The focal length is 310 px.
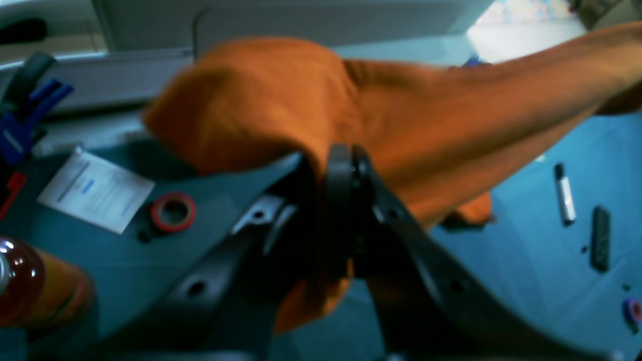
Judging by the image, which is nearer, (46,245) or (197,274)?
(197,274)

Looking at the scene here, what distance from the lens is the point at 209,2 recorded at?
40.7 cm

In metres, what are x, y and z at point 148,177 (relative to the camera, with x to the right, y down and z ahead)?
(-0.215, -0.004, 0.399)

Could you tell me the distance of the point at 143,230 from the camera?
0.373 m

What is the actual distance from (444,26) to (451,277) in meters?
0.746

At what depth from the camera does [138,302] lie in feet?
1.121

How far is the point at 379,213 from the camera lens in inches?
3.25

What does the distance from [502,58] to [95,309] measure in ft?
3.024

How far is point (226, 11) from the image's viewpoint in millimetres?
429

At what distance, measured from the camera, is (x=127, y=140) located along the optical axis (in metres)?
0.409

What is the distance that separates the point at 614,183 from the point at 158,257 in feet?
3.151

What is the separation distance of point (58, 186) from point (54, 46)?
0.200m

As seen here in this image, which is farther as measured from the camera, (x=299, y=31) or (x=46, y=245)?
(x=299, y=31)

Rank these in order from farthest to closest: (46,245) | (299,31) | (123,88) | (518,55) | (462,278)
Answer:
(518,55), (299,31), (123,88), (46,245), (462,278)

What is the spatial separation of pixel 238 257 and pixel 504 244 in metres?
0.590

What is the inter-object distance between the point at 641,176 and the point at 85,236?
116.1 cm

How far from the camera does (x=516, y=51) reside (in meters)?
0.793

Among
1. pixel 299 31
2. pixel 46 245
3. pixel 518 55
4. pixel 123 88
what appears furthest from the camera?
pixel 518 55

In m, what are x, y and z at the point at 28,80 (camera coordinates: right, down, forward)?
(-0.290, -0.100, 0.320)

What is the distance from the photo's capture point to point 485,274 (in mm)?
501

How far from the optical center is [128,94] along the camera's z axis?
42.5cm

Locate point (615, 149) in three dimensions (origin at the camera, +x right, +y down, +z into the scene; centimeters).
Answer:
(76.3, -8.0, 76.8)

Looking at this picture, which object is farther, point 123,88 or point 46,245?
point 123,88
